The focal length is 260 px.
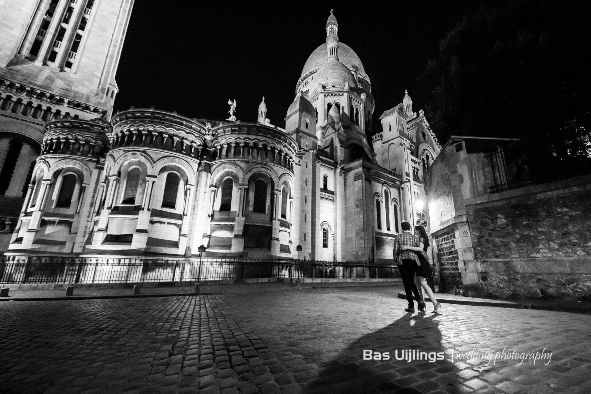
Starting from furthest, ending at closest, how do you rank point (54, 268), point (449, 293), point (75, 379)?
point (54, 268) > point (449, 293) > point (75, 379)

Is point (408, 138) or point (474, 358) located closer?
point (474, 358)

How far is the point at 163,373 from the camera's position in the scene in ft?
8.04

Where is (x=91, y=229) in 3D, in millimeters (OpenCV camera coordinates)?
(-14943, 2362, 18734)

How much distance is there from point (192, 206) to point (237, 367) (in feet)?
62.8

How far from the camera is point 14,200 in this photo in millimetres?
21719

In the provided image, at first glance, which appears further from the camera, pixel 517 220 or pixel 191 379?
pixel 517 220

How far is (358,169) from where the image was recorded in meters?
28.5

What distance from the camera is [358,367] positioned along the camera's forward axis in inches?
99.1

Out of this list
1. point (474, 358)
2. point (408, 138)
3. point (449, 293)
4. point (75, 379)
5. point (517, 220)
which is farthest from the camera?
point (408, 138)

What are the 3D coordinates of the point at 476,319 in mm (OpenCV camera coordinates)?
(3378, 2281, 4789)

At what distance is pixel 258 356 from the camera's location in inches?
114

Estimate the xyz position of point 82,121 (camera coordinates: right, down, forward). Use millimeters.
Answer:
(-17934, -6342, 21625)

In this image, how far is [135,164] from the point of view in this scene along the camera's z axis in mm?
18797

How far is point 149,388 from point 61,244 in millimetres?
23732

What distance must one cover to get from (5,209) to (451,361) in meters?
31.4

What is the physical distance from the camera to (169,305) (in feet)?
23.6

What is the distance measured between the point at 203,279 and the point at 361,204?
17.5 metres

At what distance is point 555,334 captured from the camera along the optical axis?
11.7 ft

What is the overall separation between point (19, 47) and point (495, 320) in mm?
41809

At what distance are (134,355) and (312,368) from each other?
2083 millimetres

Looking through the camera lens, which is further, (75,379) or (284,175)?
(284,175)

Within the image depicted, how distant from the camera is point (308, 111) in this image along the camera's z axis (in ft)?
103
